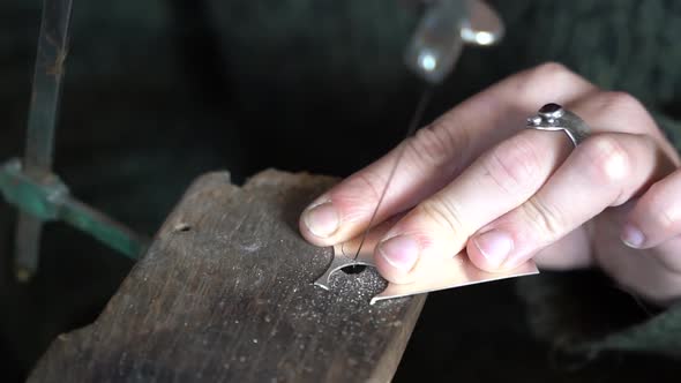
What's the camera depth reading for the silver ring at x=560, y=122? Round it. 31 centimeters
What's the camera depth reading for the metal workpiece at x=434, y=272? Round it. 29 centimeters
What's the camera depth reading for the point at x=274, y=318? Round it. 28 centimeters
What's the camera depth reading for the point at x=590, y=291? Round it. 35 centimeters
